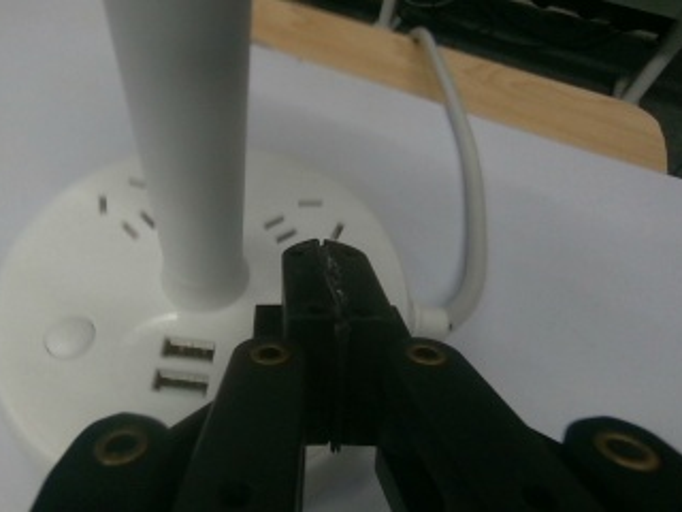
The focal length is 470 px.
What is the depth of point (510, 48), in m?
1.621
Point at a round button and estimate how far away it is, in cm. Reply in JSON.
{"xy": [69, 338], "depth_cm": 11.8}
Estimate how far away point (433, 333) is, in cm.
13.6
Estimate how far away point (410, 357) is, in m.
0.072
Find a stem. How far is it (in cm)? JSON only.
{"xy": [186, 139], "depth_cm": 8.3}
